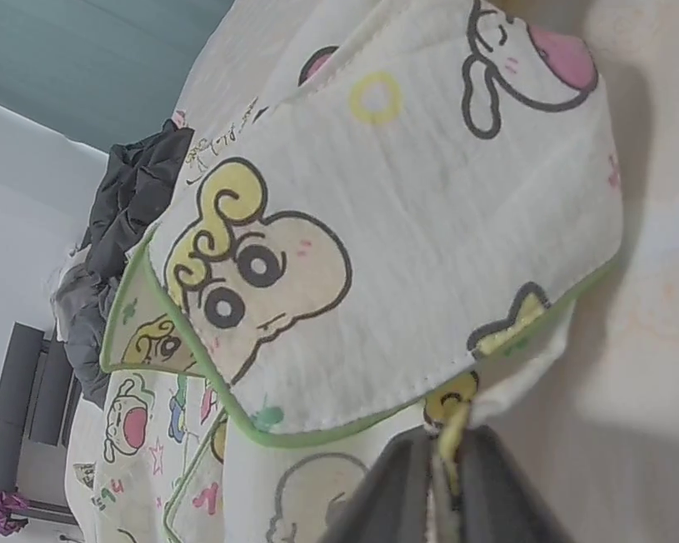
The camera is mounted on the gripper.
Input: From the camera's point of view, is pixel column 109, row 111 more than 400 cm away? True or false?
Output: false
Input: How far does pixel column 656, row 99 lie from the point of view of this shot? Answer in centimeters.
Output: about 7.7 cm
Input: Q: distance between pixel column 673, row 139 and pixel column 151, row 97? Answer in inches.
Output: about 98.7 in
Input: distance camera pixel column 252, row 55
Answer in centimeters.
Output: about 50.6 cm
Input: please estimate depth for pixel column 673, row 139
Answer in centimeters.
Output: about 7.2 cm
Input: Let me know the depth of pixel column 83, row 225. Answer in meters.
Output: about 2.432 m
